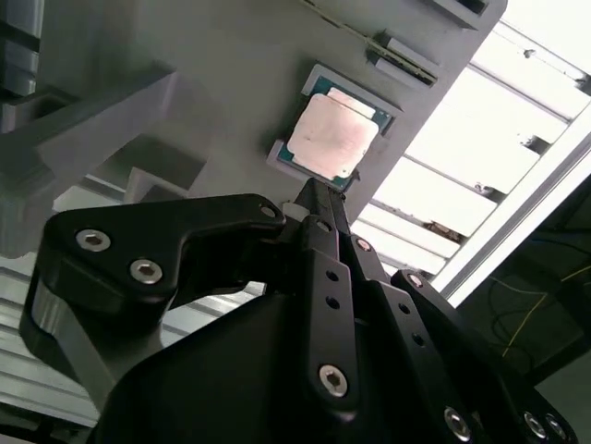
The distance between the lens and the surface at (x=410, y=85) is 185 millimeters.
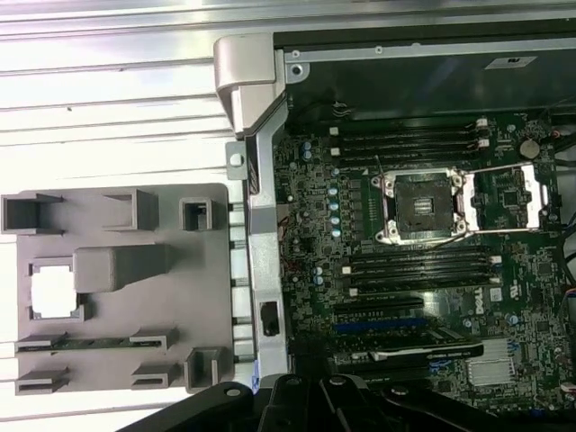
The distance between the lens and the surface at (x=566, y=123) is 384 millimeters.
